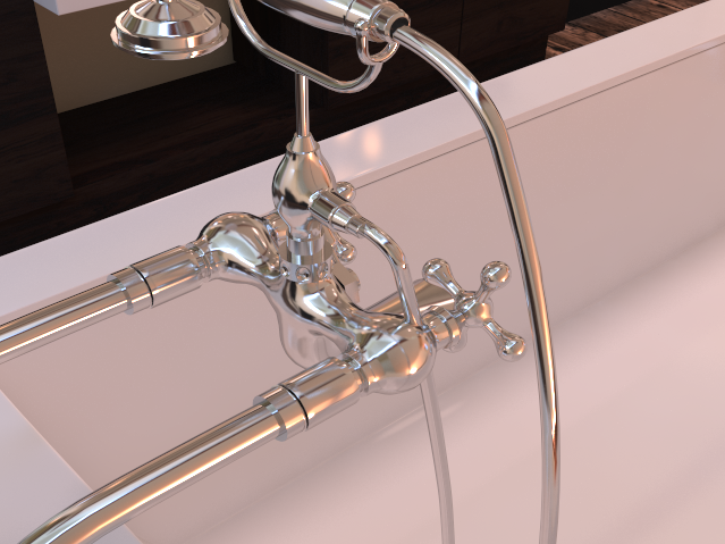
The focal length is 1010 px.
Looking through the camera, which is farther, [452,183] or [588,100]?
[588,100]

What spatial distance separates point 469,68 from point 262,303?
64.0 inches

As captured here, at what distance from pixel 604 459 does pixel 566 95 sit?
462 mm

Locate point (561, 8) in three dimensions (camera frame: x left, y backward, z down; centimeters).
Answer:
(-53, -265, -70)

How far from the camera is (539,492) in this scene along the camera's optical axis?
1214 millimetres

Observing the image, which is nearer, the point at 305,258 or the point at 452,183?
the point at 305,258

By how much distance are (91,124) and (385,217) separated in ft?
4.02

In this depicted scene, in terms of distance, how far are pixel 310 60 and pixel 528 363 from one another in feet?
3.55

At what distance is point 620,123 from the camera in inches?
54.2

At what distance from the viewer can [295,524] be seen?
3.85ft

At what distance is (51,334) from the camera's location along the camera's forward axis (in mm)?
616

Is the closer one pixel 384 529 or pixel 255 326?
pixel 255 326

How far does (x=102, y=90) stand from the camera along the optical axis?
2.30m

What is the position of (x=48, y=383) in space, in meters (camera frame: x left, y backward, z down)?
(0.29, -0.94, 0.10)

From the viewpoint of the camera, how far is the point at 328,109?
7.43ft

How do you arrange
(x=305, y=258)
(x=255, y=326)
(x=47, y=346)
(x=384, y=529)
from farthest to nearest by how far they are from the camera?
(x=384, y=529) > (x=255, y=326) > (x=47, y=346) > (x=305, y=258)

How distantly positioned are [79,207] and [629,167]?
108 centimetres

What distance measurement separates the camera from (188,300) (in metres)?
1.01

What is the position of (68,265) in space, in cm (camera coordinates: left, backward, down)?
(27, -93, -1)

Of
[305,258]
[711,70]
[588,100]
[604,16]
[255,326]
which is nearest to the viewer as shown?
[305,258]

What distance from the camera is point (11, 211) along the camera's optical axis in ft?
6.10

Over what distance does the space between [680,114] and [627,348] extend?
36 cm

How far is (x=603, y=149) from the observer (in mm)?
1382
